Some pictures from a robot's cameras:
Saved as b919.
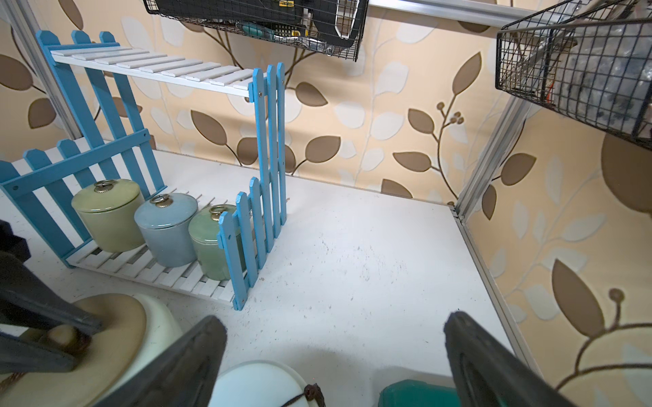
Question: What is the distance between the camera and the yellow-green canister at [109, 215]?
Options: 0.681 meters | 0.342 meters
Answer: 0.342 meters

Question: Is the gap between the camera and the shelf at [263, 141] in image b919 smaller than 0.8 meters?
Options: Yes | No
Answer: Yes

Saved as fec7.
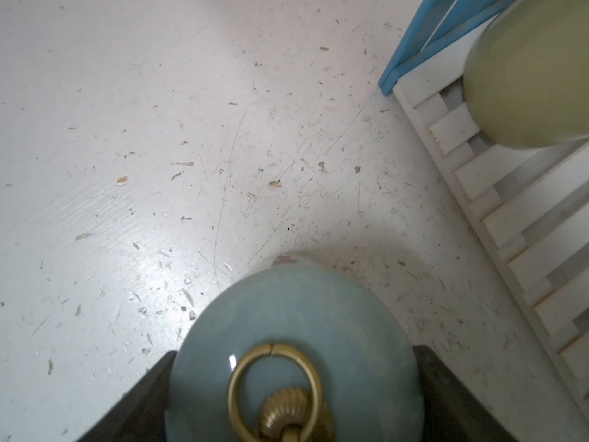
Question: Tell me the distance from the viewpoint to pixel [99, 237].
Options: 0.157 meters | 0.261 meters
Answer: 0.157 meters

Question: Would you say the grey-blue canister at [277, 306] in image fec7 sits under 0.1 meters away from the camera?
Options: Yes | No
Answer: Yes

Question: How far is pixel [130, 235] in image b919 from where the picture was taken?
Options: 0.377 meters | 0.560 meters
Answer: 0.377 meters

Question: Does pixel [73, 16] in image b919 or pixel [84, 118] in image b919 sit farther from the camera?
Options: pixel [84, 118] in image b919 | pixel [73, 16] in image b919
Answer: pixel [73, 16] in image b919

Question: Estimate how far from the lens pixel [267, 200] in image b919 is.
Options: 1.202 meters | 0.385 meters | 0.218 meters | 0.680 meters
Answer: 0.385 meters

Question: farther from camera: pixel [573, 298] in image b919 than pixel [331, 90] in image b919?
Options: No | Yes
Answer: No

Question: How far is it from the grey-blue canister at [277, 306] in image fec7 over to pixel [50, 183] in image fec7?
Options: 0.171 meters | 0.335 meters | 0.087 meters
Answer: 0.171 meters

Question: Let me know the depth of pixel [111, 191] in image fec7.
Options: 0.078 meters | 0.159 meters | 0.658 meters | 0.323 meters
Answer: 0.159 meters

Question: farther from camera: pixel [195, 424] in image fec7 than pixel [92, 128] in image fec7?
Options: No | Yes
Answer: No

